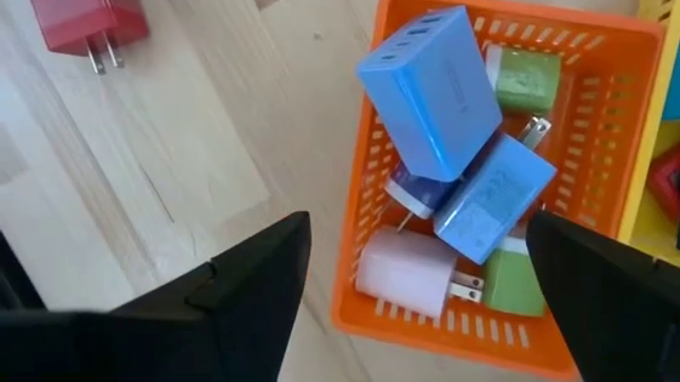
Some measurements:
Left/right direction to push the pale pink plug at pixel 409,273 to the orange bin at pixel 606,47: right.
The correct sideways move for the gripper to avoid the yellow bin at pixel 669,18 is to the left.
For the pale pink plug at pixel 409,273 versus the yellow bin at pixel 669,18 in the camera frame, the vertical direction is down.
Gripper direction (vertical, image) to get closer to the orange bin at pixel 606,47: up.
